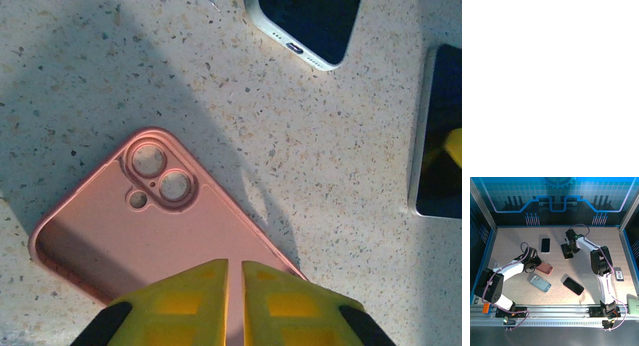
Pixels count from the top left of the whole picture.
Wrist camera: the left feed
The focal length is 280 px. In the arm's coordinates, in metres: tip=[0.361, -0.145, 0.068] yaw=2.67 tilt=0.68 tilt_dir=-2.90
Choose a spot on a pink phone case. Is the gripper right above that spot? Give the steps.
Pink phone case: pixel (144, 216)
Where the gripper would land: (177, 236)
Gap right in the picture ≈ -0.016 m
Gap up in the picture ≈ 0.011 m
Picture right, in the arm's axes = (cos(yaw), sin(yaw)) = (cos(2.67), sin(2.67)) = (-0.891, 0.454)
Picture up, in the arm's axes = (-sin(yaw), cos(yaw)) = (-0.454, -0.891)
Move = gap right × picture right + gap up × picture up = -0.016 × (-0.891, 0.454) + 0.011 × (-0.454, -0.891) = (0.009, -0.017) m
Goal = tip + move = (0.361, -0.145) + (0.009, -0.017) = (0.370, -0.162) m
Distance to move = √(0.009² + (-0.017)²) = 0.019 m
Lined up (within 0.02 m)? 0.019 < 0.02, so yes
